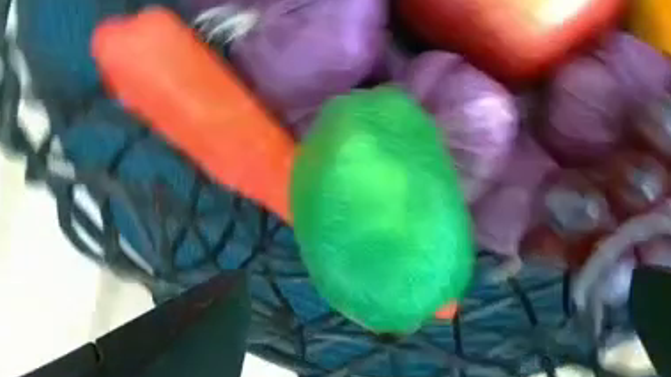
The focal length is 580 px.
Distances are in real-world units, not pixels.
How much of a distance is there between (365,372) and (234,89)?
14.9 centimetres

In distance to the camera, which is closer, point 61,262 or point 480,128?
point 480,128

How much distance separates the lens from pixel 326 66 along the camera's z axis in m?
0.172

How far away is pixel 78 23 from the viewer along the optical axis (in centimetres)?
26.5

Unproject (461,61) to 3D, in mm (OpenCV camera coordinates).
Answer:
(39, -39, 171)

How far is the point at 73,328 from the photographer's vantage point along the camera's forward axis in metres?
0.285

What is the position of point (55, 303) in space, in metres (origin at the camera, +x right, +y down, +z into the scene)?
(-0.132, 0.055, 0.284)

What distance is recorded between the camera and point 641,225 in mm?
152

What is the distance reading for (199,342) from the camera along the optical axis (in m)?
0.085

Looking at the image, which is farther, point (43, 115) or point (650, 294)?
point (43, 115)

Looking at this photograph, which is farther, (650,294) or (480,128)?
(480,128)

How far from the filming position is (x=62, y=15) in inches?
10.50

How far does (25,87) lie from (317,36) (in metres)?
0.175

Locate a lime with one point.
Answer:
(379, 209)

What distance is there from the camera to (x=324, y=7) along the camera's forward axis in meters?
0.170

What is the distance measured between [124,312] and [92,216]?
0.048 m

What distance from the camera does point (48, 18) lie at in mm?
269
